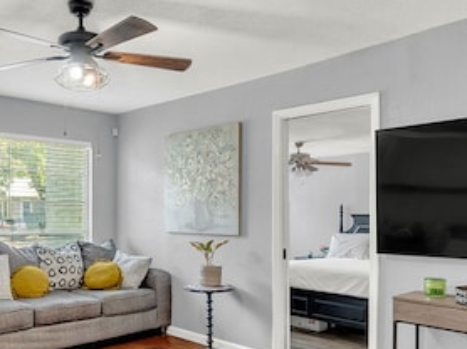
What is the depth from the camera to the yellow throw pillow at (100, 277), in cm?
502.3
